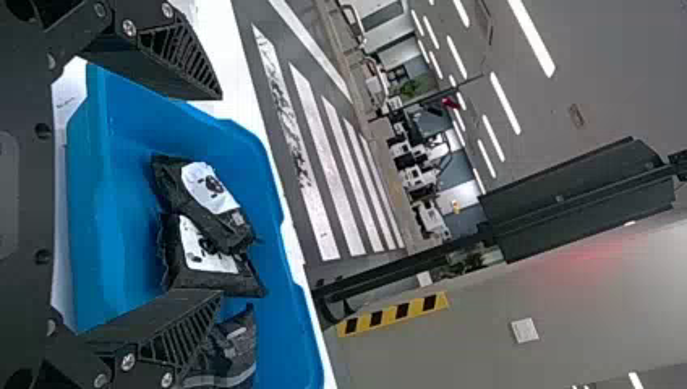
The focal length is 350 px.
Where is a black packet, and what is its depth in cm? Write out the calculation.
Location: (193, 195)
Opposite edges: (166, 156), (236, 251)
Size in the image = sqrt((236 - 166)^2 + (251 - 156)^2) = 118 px
True size: about 12.4 cm
Distance from the camera = focal length * true size / size in the image = 350 * 12.4 / 118 = 36.8 cm
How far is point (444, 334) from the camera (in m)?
2.239
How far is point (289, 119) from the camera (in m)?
3.230
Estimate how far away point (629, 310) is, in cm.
195.1
